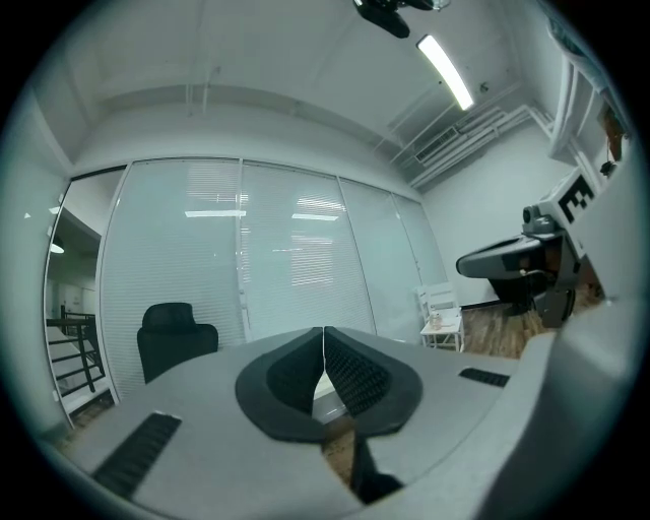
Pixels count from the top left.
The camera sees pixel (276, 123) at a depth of 1.565m.
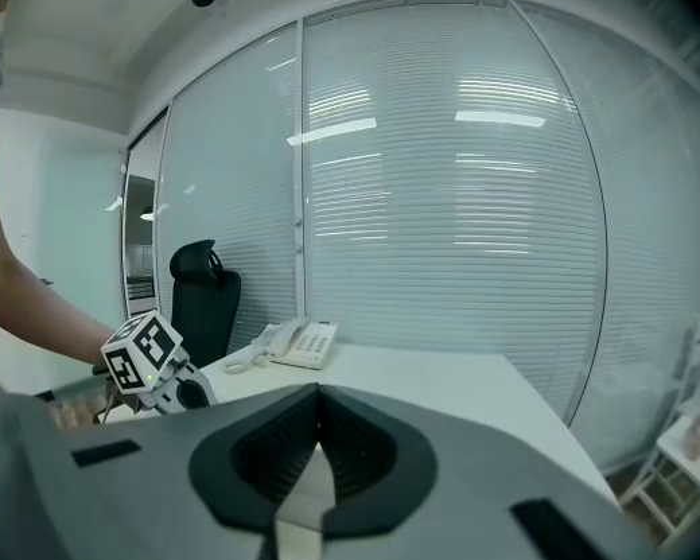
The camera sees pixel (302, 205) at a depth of 0.689m.
